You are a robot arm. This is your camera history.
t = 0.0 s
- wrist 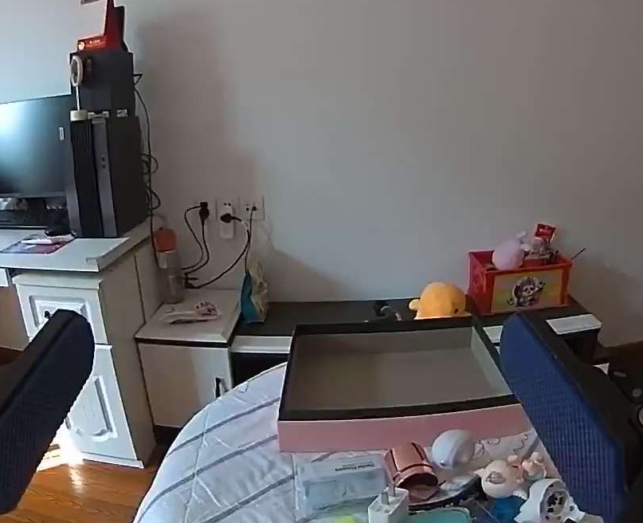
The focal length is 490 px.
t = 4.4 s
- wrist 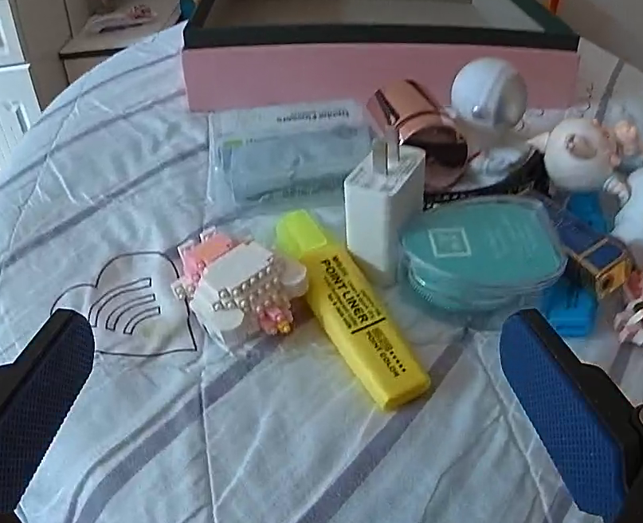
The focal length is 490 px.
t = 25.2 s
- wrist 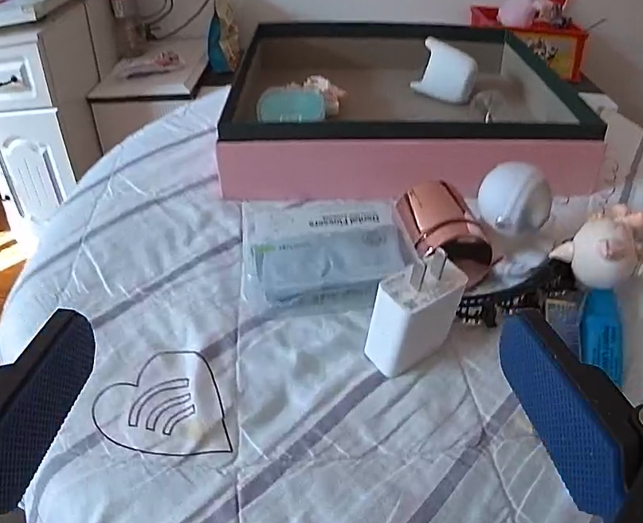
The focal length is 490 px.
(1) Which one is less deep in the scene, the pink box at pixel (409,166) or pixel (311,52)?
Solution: The pink box at pixel (409,166) is in front.
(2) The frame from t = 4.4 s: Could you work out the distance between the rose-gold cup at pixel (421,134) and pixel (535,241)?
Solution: I get 0.08 m.
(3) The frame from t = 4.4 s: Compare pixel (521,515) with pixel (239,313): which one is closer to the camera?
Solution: Pixel (521,515), it seems.
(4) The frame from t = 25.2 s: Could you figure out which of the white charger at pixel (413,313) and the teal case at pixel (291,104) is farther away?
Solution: The teal case is the farther one.
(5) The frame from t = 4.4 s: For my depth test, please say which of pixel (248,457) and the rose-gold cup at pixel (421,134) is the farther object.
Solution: The rose-gold cup at pixel (421,134) is the farther one.
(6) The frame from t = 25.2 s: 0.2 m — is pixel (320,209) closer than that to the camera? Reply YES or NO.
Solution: NO.
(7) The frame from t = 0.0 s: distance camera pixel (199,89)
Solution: Maybe 1.61 m.
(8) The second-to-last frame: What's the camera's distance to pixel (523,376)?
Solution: Pixel (523,376) sits about 0.10 m away.
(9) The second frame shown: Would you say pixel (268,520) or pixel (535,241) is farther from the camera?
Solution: I think pixel (535,241).
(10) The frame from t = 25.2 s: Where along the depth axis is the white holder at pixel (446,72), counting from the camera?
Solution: Around 0.42 m.
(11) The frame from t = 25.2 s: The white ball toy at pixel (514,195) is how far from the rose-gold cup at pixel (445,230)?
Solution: Somewhere around 0.04 m.
